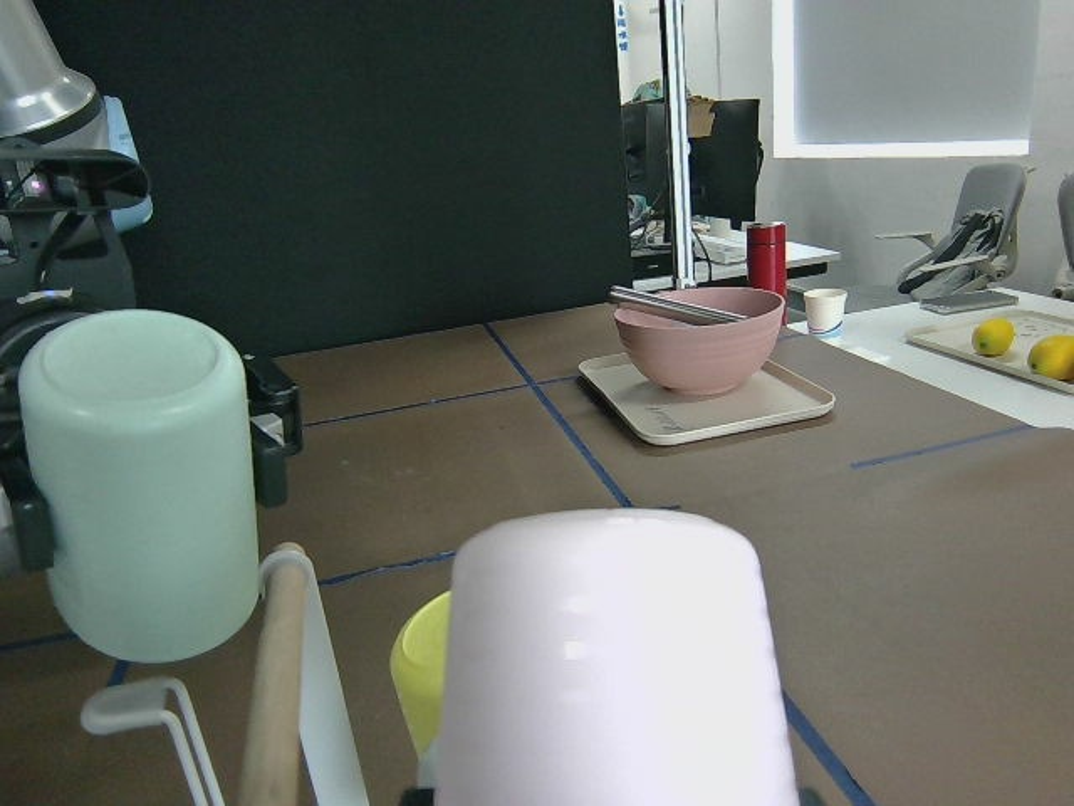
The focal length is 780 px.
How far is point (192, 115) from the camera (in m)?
1.212
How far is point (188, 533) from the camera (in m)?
0.259
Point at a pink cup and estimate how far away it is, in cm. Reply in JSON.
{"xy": [615, 655], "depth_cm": 11.0}
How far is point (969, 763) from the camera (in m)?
0.381
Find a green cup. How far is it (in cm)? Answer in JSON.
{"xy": [143, 481], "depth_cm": 24.3}
